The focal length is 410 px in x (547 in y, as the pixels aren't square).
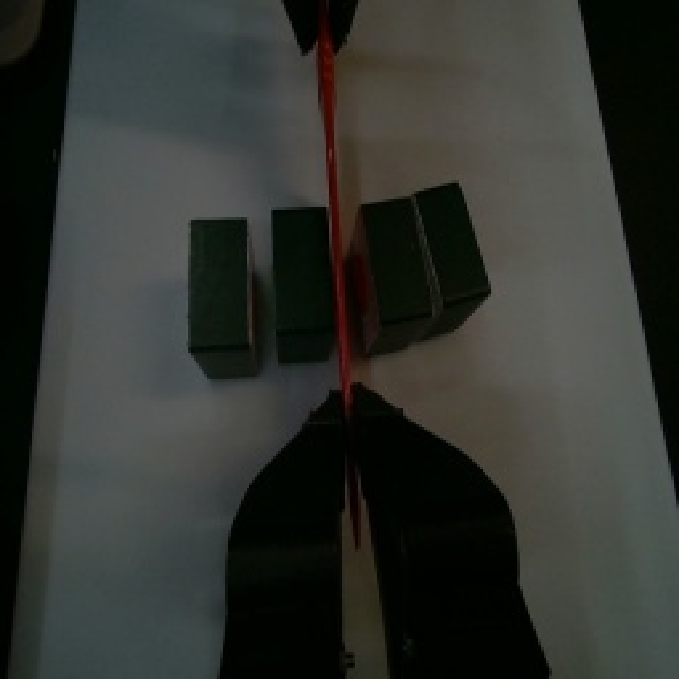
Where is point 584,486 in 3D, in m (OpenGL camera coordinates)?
(0.101, -0.043, -0.168)

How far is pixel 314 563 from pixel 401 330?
0.08m

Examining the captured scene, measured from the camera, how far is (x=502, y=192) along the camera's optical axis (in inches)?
7.50

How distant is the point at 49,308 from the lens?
16.0 cm

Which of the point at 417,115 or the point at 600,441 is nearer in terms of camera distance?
the point at 600,441

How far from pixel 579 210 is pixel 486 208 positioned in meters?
0.05

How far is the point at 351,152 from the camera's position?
186 millimetres

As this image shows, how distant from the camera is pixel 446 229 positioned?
144 millimetres

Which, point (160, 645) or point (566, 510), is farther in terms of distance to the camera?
point (566, 510)

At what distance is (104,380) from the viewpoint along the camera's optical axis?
0.16m

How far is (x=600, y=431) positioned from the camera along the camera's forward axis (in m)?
0.17

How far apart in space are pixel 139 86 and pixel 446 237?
14.6 cm

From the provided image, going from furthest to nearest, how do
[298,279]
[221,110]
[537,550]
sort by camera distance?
1. [221,110]
2. [537,550]
3. [298,279]

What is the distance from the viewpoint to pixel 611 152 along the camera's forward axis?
0.661 feet

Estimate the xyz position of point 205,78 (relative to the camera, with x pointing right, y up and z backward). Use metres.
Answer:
(-0.062, 0.093, -0.186)

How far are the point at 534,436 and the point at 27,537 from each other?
19.5 cm

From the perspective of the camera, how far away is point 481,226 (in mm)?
186

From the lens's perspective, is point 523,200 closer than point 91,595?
No

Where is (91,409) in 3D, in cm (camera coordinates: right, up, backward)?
(-9.5, -1.8, -15.5)

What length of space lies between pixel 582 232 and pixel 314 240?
134mm

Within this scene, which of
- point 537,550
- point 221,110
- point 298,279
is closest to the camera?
point 298,279

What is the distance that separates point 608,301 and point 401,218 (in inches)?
4.36

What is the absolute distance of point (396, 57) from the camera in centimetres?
19.9
